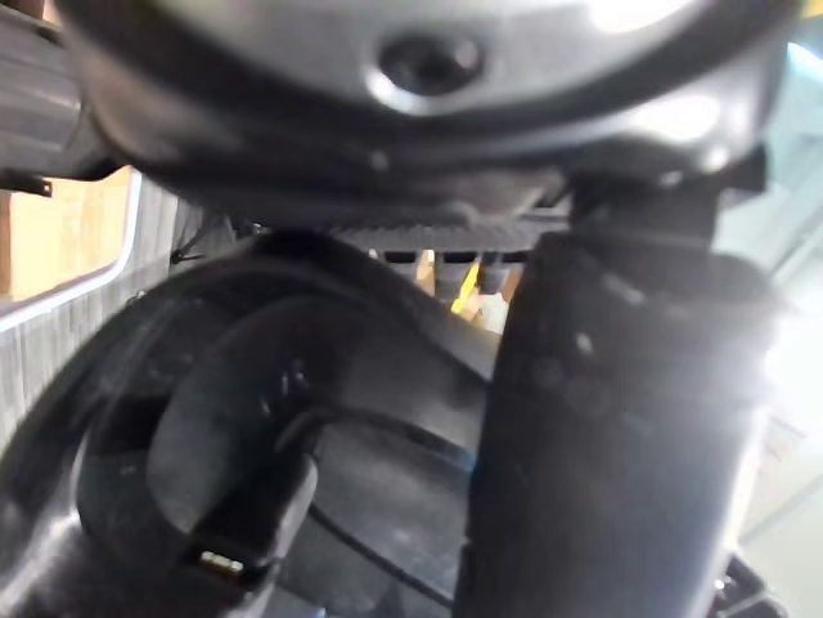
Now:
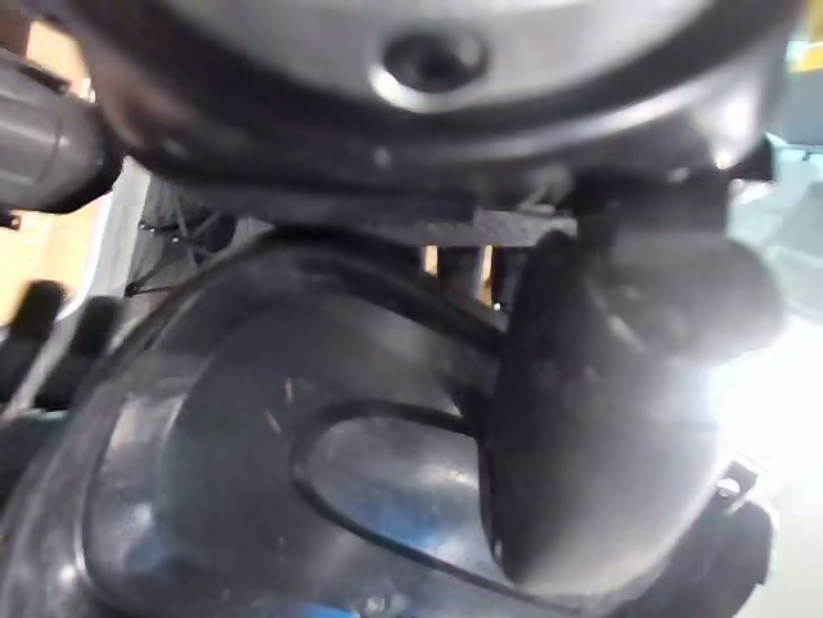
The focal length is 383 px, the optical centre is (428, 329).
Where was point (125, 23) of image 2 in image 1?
on the gripper
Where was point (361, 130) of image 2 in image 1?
on the gripper
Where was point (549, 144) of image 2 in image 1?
on the gripper
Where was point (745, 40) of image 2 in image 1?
on the gripper
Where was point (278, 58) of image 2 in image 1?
on the gripper
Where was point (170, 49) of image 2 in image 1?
on the gripper
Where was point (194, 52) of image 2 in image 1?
on the gripper
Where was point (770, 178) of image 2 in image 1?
on the gripper
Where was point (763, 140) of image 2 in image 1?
on the gripper
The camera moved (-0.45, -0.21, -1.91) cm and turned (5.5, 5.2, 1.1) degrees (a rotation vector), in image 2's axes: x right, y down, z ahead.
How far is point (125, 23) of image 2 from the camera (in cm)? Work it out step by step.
Match in image 1: it moves with the camera, so can't triangulate
Estimated depth ≈ 4.0 cm
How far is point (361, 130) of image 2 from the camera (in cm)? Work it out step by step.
Match in image 1: it moves with the camera, so can't triangulate
Estimated depth ≈ 4.8 cm
